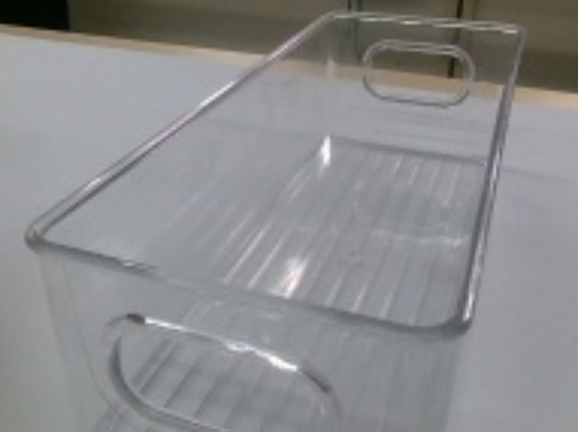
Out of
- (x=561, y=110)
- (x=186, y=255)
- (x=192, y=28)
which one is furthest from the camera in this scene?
(x=192, y=28)

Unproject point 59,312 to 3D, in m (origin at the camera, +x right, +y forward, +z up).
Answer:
(-0.055, 0.153, -0.023)

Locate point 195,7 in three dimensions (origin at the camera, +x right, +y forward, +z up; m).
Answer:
(-0.241, 1.650, 0.534)

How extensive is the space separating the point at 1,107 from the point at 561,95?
0.413 metres

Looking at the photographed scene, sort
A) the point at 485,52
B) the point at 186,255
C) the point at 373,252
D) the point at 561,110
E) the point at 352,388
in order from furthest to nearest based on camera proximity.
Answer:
1. the point at 561,110
2. the point at 485,52
3. the point at 373,252
4. the point at 186,255
5. the point at 352,388

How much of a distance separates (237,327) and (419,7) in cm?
148.9

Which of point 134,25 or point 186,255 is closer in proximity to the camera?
point 186,255

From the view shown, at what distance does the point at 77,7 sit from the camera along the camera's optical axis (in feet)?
5.747

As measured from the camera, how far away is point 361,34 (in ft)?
1.142

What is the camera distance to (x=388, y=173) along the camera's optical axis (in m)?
0.345

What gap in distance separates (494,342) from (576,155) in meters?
0.180

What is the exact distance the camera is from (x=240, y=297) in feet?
0.424

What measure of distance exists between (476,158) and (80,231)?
245 millimetres

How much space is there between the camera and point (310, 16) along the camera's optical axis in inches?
61.91

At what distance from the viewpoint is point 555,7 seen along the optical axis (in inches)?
56.14

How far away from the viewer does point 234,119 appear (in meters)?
0.247

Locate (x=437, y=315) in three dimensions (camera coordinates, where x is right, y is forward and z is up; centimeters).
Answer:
(5.3, 24.3, -3.6)

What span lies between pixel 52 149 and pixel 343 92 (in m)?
0.167

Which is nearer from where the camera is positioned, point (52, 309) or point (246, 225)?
point (52, 309)

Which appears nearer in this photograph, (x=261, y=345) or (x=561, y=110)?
(x=261, y=345)

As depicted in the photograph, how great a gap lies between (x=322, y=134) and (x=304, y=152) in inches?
1.22

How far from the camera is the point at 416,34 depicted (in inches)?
13.40

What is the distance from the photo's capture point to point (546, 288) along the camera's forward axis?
26.3 cm
